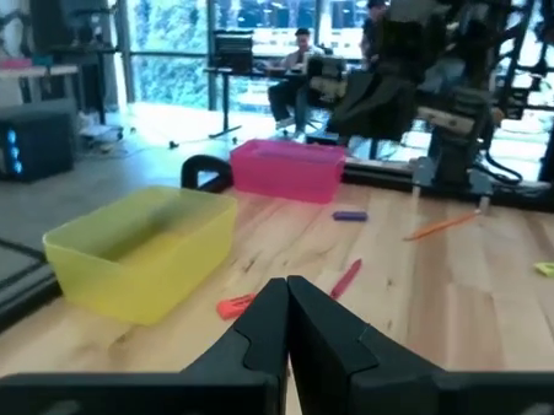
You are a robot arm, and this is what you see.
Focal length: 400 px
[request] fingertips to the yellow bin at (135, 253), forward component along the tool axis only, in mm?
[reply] 337
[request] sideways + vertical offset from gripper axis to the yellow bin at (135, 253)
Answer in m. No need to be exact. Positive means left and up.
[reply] +0.14, -0.14
